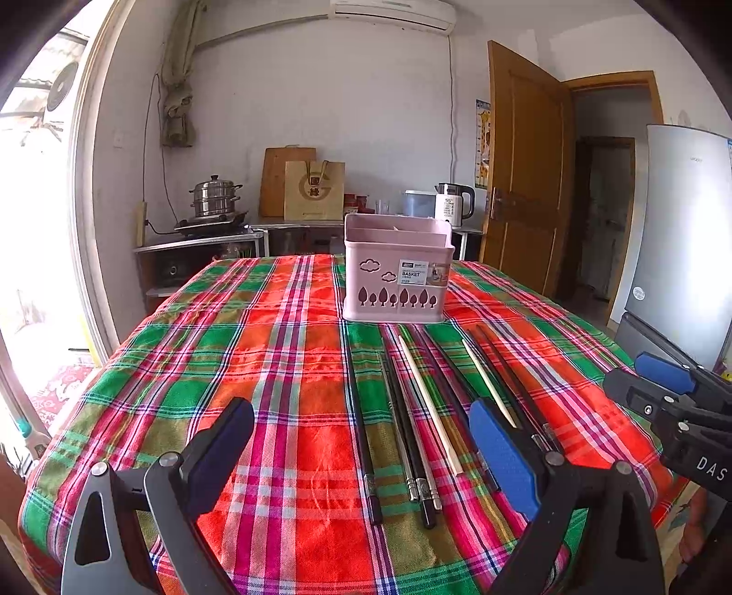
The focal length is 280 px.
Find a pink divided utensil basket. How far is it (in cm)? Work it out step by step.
Pixel: (397, 259)
Endpoints: (346, 267), (449, 270)
Span in pixels = sqrt((449 - 346)**2 + (270 - 267)**2) = 103 px
Actual span ~ 13.7 cm
Depth = focal length * actual span / span in pixels = 280 * 13.7 / 103 = 37.2 cm
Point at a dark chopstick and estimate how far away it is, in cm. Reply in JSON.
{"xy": [364, 453], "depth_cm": 19.0}
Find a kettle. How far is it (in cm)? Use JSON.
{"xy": [448, 201], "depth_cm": 126.8}
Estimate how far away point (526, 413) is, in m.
0.22
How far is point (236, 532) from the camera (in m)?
0.12
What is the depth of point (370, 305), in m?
0.38
